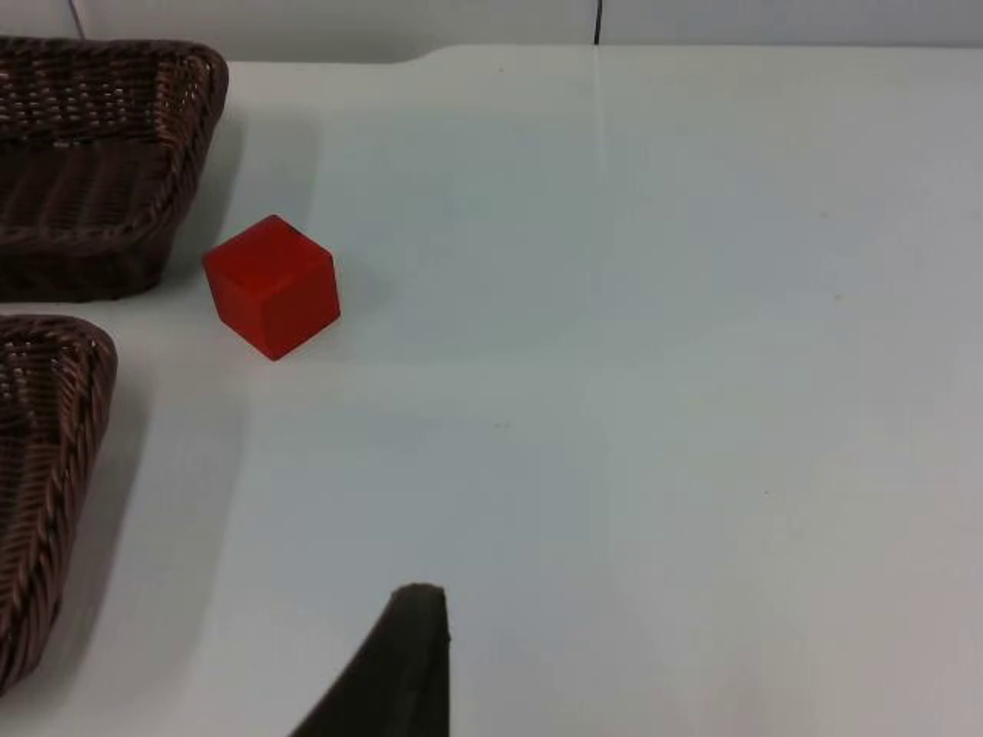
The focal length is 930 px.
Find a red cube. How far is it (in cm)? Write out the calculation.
Pixel: (274, 286)
Opposite edges: (244, 231), (306, 340)
Size in the image = √((306 − 244)² + (340 − 231)²) = 125 px
Real size ≈ 6.7 cm
Depth = focal length × real size ÷ size in the image = 930 × 6.7 ÷ 125 = 49.8 cm
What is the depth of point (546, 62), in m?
0.711
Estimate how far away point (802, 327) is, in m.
0.534
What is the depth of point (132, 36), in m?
0.724
